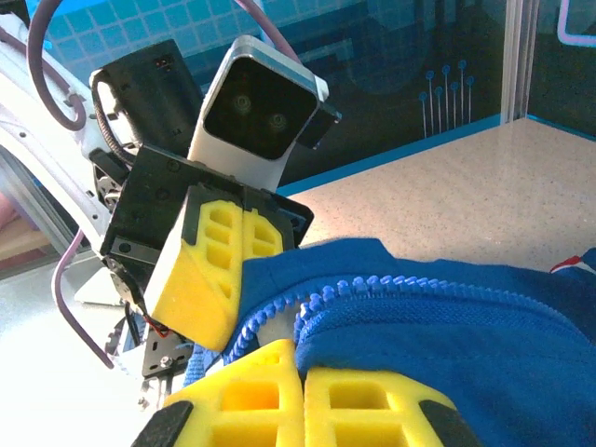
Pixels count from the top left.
How far does the camera sit from the surface at x=181, y=250? In centimeters, please.
13.0
Who's closer to the camera, the surface at x=248, y=216 or the surface at x=251, y=309?
surface at x=251, y=309
How far off is the surface at x=82, y=404 from whoever took this picture? In centimeters, please.
43.9
Who's farther from the camera here, the surface at x=305, y=354 or the surface at x=393, y=86?
surface at x=393, y=86
